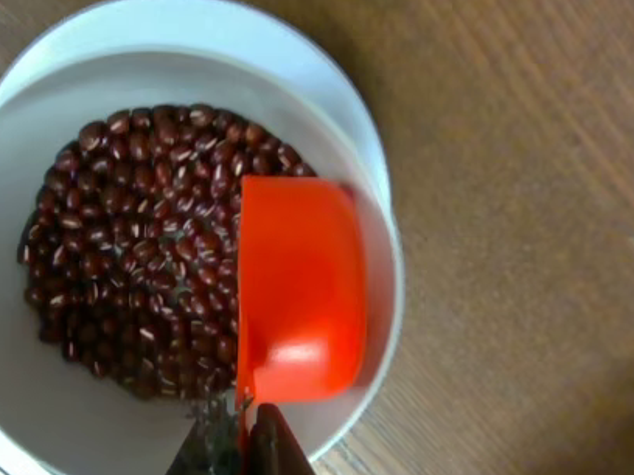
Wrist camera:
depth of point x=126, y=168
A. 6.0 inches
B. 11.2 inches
A
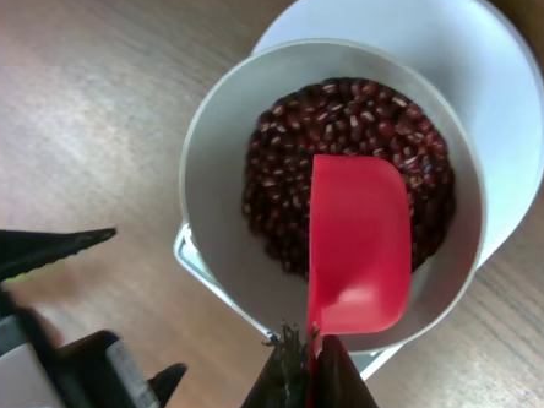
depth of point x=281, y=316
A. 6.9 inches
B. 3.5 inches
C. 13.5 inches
A
